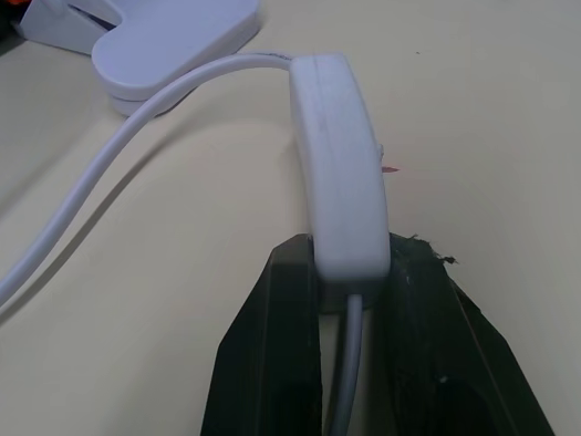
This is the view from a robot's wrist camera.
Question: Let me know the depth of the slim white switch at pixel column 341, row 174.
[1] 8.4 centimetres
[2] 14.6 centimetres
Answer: 1

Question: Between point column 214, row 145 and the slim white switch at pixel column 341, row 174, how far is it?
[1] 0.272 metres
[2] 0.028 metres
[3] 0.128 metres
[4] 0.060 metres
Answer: 4

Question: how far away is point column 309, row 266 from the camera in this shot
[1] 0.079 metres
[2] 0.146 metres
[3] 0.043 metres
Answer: 1

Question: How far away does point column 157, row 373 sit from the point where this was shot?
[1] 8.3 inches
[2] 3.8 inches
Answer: 2

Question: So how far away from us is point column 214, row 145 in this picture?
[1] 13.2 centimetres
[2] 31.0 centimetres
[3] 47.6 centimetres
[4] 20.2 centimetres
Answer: 1

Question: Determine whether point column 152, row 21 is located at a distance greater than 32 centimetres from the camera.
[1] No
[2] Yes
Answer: 1

